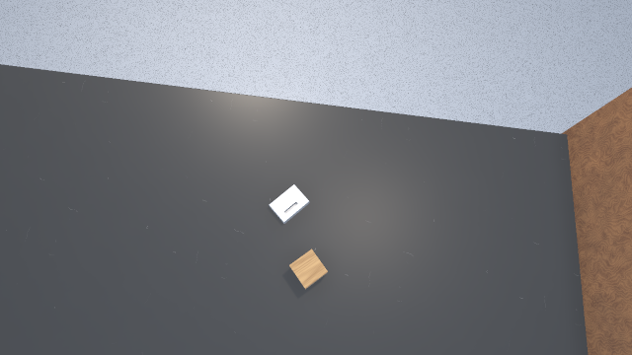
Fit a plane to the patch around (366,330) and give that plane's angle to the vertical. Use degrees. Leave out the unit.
90
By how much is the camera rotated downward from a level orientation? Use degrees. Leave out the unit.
72
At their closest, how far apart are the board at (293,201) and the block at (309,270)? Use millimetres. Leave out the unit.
81
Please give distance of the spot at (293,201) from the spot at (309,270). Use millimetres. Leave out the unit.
152
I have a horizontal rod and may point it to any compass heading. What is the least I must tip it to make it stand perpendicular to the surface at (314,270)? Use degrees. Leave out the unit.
90
